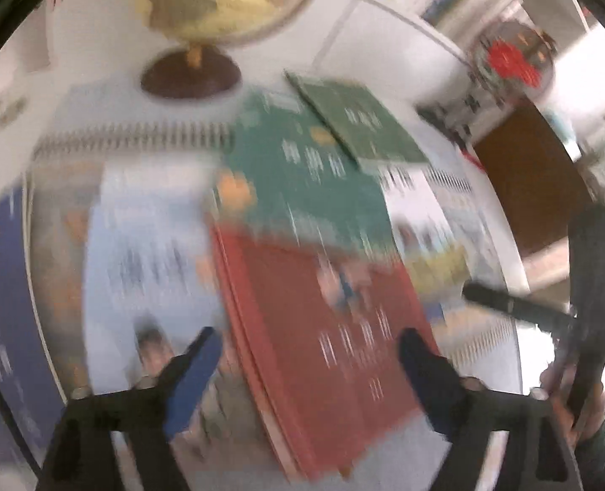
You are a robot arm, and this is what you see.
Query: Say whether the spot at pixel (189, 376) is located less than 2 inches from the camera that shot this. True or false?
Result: False
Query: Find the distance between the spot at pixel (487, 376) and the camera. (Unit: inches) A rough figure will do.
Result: Approximately 10 inches
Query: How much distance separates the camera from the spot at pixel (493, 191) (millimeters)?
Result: Approximately 511 millimeters
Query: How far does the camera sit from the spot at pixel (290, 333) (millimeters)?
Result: Approximately 177 millimeters
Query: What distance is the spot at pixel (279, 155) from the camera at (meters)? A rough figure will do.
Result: Approximately 0.24 meters
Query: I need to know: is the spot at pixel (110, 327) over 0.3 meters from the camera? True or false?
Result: False
